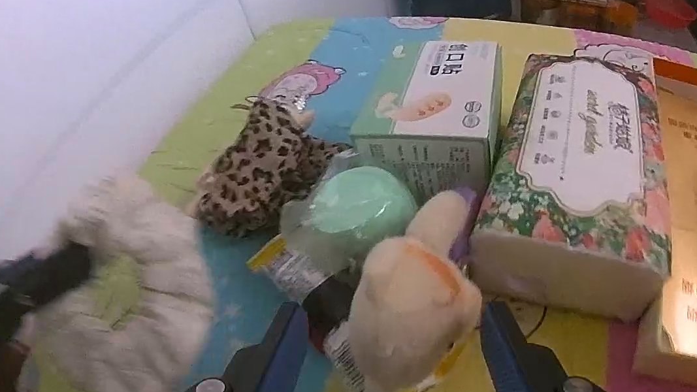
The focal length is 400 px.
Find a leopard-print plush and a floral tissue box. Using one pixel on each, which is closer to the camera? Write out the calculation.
Leopard-print plush: pixel (265, 166), depth: about 20.7 cm
Floral tissue box: pixel (585, 179), depth: about 15.4 cm
Comparison: 15.4 < 20.7
Closer: floral tissue box
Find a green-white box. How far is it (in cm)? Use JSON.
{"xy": [441, 107], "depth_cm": 18.4}
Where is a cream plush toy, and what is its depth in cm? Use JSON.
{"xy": [412, 310], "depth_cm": 11.6}
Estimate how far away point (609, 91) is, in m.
0.187
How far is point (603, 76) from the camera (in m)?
0.196
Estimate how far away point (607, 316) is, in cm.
16.9
